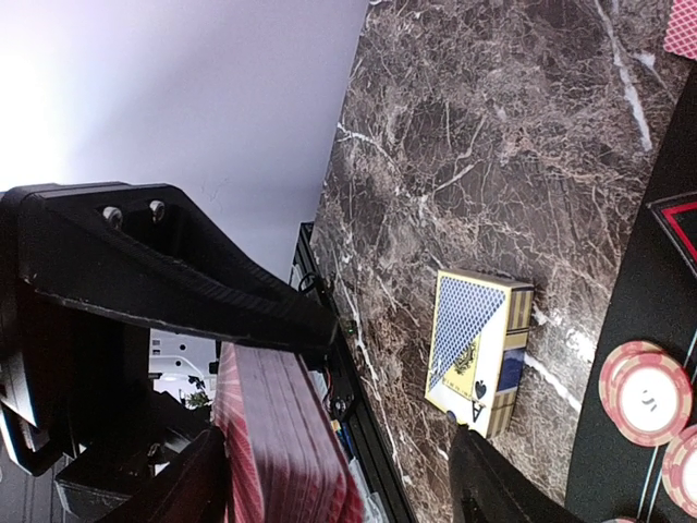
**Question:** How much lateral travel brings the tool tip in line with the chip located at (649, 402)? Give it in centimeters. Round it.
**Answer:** 12 cm right.

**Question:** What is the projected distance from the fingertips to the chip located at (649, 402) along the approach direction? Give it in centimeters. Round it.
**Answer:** 1 cm.

